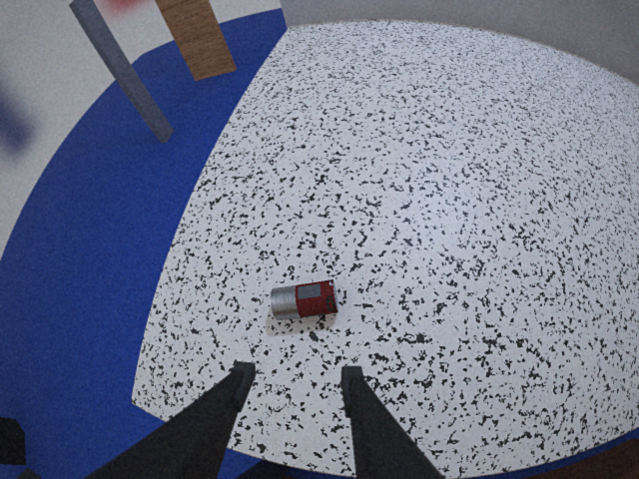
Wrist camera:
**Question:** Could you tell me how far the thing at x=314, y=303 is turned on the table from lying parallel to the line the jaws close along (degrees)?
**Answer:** 7

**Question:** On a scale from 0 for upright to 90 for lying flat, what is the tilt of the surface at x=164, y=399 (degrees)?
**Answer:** 90

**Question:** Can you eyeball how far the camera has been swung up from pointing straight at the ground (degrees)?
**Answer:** 29

